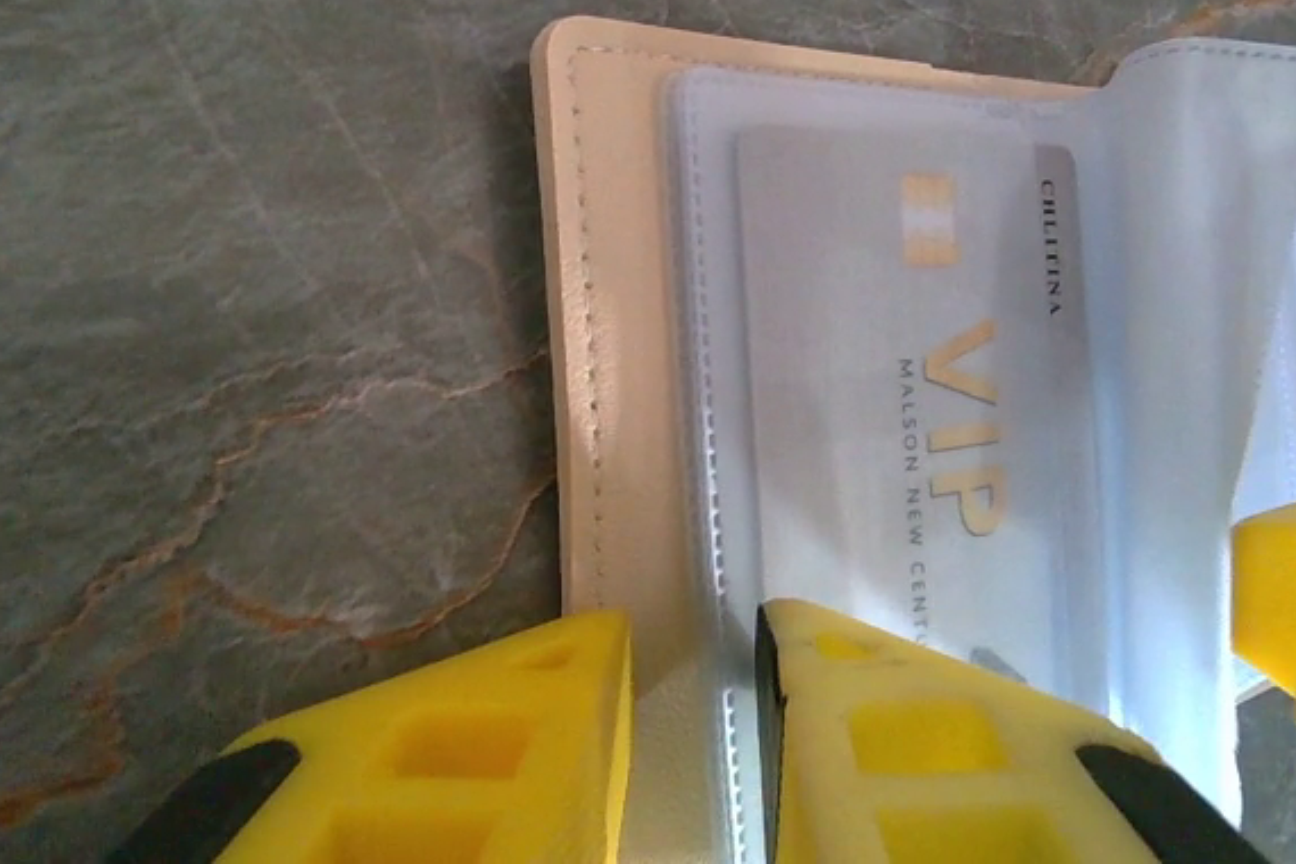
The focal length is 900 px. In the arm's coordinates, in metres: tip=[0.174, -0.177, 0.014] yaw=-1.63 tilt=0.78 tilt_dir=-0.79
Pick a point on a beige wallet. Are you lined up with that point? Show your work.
Beige wallet: at (610, 344)
Where the gripper would land, going straight down: (687, 650)
Error right in the picture ≈ -0.008 m
Error up in the picture ≈ 0.032 m
Picture right, in the arm's axes = (cos(yaw), sin(yaw)) = (cos(-1.63), sin(-1.63)) = (-0.059, -0.998)
Picture up, in the arm's axes = (-sin(yaw), cos(yaw)) = (0.998, -0.059)
Move = error right · picture right + error up · picture up = -0.008 · (-0.059, -0.998) + 0.032 · (0.998, -0.059) = (0.032, 0.006) m
Goal = tip + move = (0.174, -0.177) + (0.032, 0.006) = (0.206, -0.171) m
Distance to move = √(0.032² + 0.006²) = 0.033 m
Lined up (within 0.02 m)? 0.033 ≥ 0.02, so no
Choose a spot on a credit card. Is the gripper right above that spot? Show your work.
Credit card: at (917, 364)
Where the gripper would land, going straight down: (687, 650)
Error right in the picture ≈ 0.030 m
Error up in the picture ≈ 0.030 m
Picture right, in the arm's axes = (cos(yaw), sin(yaw)) = (cos(-1.63), sin(-1.63)) = (-0.059, -0.998)
Picture up, in the arm's axes = (-sin(yaw), cos(yaw)) = (0.998, -0.059)
Move = error right · picture right + error up · picture up = 0.030 · (-0.059, -0.998) + 0.030 · (0.998, -0.059) = (0.028, -0.032) m
Goal = tip + move = (0.174, -0.177) + (0.028, -0.032) = (0.202, -0.209) m
Distance to move = √(0.028² + (-0.032)²) = 0.043 m
Lined up (within 0.02 m)? 0.043 ≥ 0.02, so no
